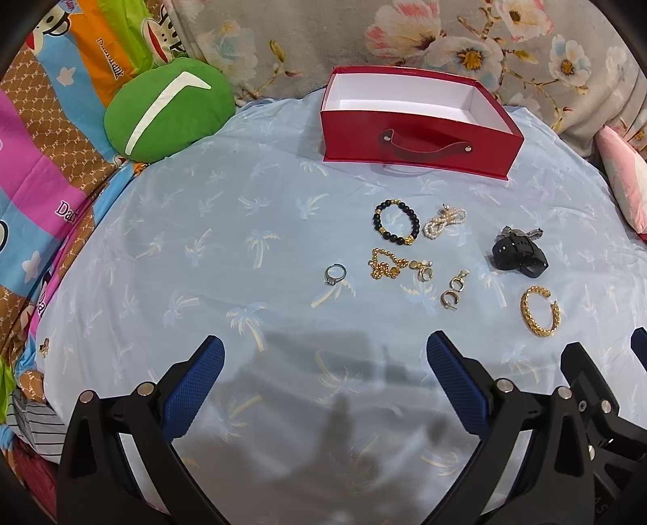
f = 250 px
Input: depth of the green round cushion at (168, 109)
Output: 43.5 centimetres.
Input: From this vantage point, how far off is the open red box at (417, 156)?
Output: 30.8 centimetres.
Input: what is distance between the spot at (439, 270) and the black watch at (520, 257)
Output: 10.0 centimetres.
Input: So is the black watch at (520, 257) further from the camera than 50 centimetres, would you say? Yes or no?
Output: No.
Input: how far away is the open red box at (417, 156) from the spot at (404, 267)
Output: 17.2 centimetres.
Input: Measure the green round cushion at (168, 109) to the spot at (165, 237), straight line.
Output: 39.1 centimetres.
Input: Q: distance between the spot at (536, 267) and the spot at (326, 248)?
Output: 25.8 centimetres.
